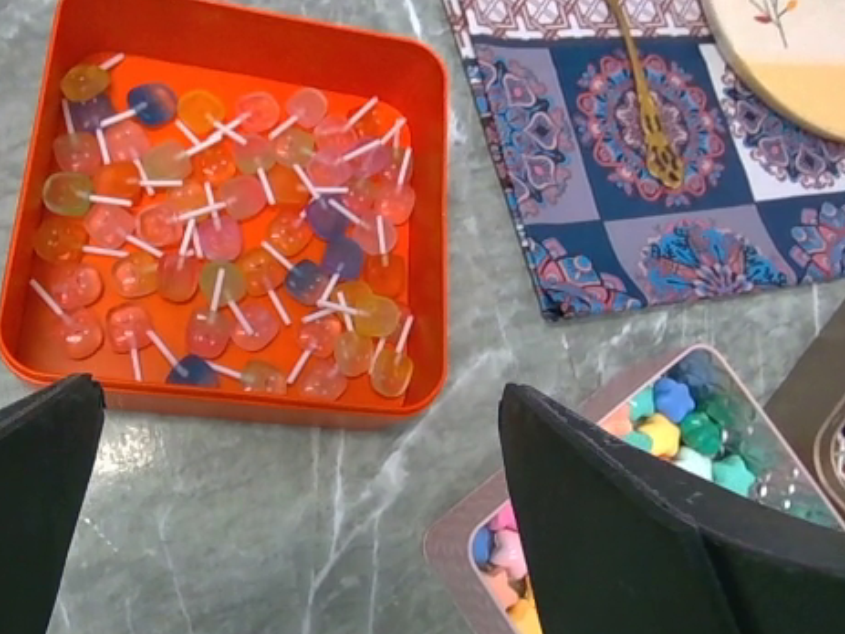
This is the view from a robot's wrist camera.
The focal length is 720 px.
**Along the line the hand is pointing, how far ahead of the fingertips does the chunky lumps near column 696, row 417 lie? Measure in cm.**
11.7 centimeters.

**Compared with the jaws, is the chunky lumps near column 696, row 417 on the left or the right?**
Easy: right.

